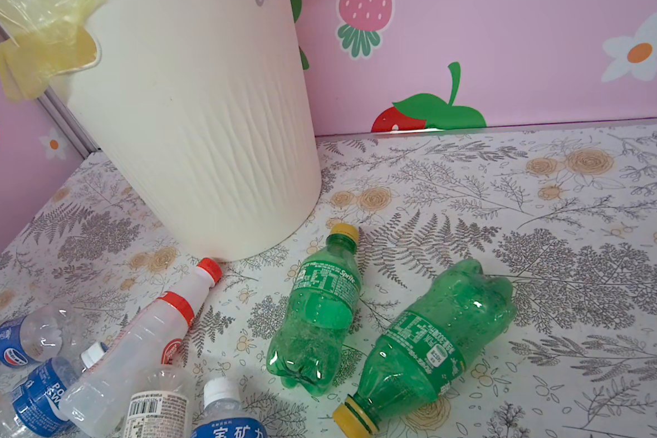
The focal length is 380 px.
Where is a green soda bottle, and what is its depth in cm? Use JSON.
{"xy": [427, 347], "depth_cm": 26.5}
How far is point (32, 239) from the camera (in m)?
0.669
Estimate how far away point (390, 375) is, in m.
0.269
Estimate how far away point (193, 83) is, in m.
0.303
